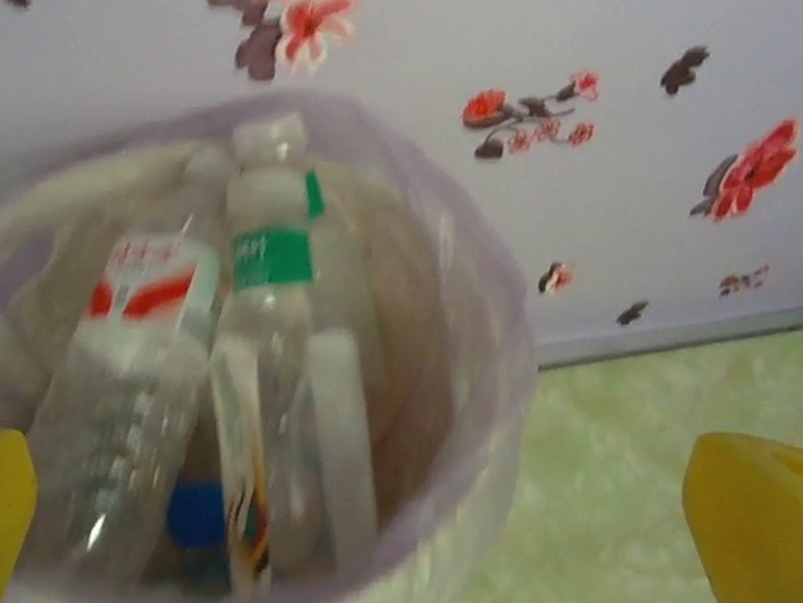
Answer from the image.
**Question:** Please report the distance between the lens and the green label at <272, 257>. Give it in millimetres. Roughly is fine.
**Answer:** It's roughly 318 millimeters from the lens.

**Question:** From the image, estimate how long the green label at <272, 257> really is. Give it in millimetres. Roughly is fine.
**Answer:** That's around 37 millimeters.

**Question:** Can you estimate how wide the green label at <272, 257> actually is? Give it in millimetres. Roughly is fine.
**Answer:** Just about 26 millimeters.

